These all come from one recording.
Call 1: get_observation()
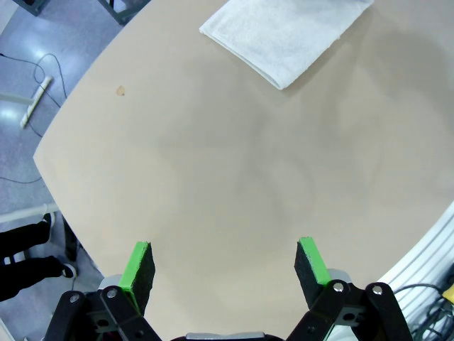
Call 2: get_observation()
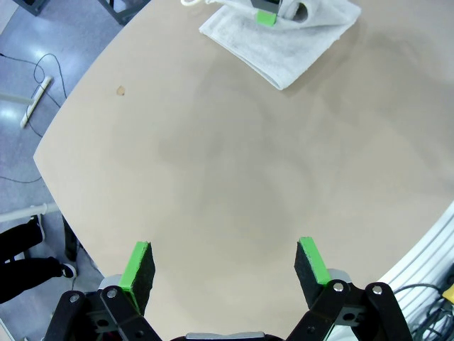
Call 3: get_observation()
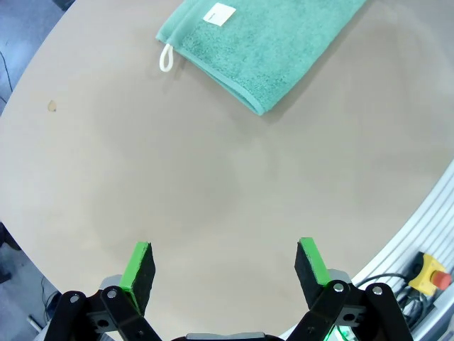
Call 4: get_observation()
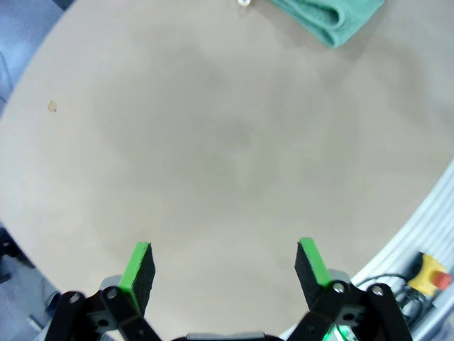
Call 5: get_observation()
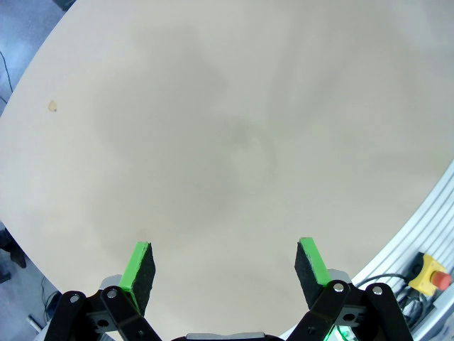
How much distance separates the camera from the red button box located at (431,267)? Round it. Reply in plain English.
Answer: The photo places the red button box located at (431,267) at a depth of 40 cm.
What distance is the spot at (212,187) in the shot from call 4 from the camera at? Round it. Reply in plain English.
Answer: Seen from the camera, the spot at (212,187) in the shot from call 4 lies at a depth of 32 cm.
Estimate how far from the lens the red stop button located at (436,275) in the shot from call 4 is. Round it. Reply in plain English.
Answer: The red stop button located at (436,275) in the shot from call 4 sits 39 cm from the camera.
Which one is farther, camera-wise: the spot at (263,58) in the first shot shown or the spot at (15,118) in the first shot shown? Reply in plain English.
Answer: Looking at the spot at (263,58) in the first shot shown and the spot at (15,118) in the first shot shown, the one further back is the spot at (15,118) in the first shot shown.
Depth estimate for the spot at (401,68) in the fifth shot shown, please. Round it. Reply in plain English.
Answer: From the lens, the spot at (401,68) in the fifth shot shown is about 28 cm away.
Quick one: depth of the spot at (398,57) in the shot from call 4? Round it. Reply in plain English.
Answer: The range from the camera to the spot at (398,57) in the shot from call 4 is 28 cm.
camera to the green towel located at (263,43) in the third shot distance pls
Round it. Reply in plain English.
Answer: The camera depth at the green towel located at (263,43) in the third shot is 28 cm.
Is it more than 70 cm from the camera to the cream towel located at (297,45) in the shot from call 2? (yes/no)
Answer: no
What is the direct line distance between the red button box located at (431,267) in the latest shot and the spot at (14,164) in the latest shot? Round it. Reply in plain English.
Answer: Measured point to point, the red button box located at (431,267) in the latest shot and the spot at (14,164) in the latest shot are 83 cm apart.
